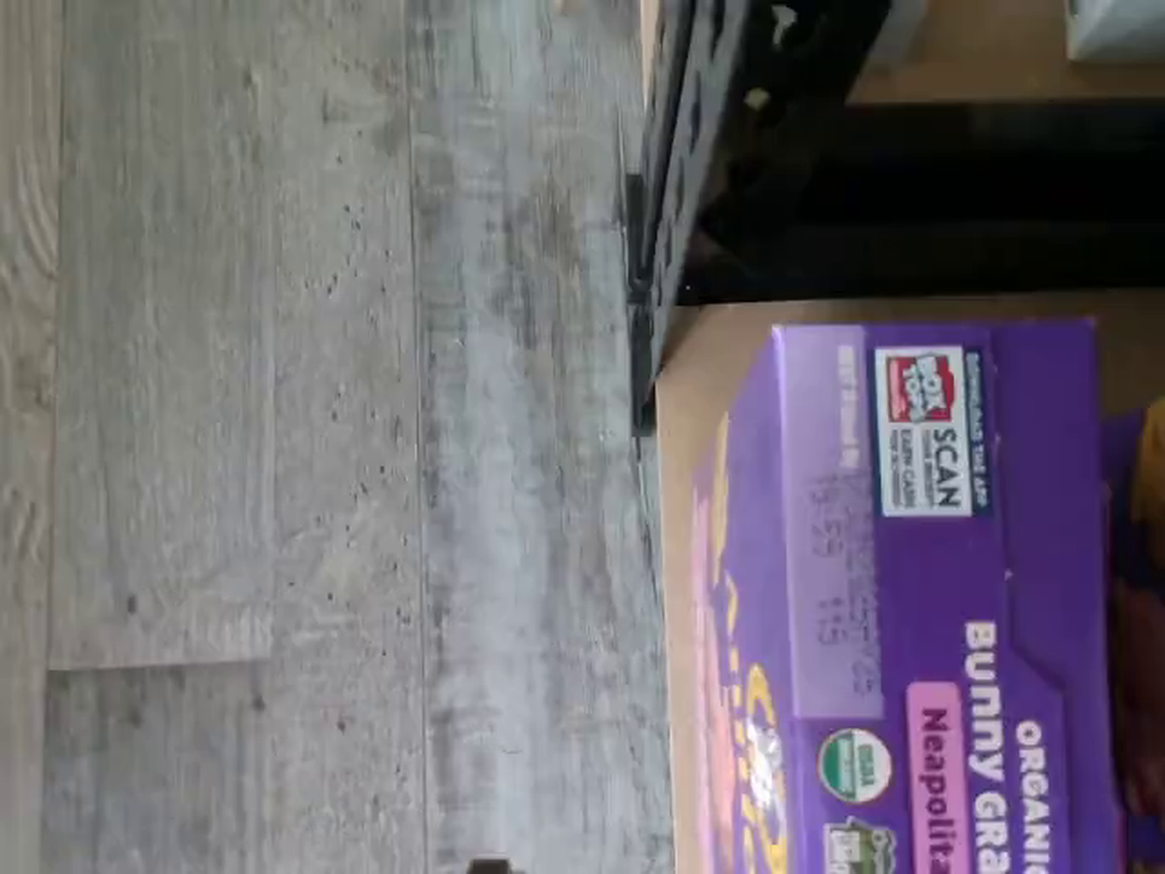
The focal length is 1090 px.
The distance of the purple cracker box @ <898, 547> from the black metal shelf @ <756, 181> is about 15.6 centimetres.
